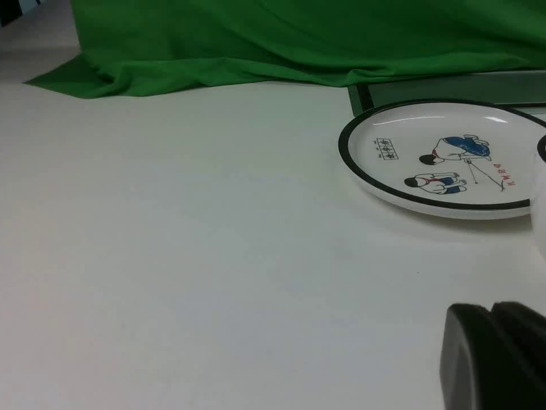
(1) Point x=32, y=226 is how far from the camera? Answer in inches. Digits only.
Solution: 15.5
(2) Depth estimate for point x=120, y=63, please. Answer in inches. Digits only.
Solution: 23.3
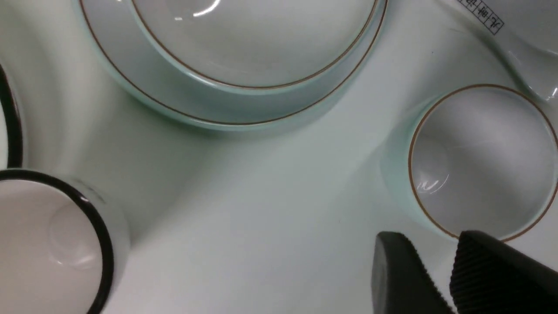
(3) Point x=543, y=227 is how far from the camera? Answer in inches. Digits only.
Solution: 10.1
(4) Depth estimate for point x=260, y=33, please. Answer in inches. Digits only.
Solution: 9.0
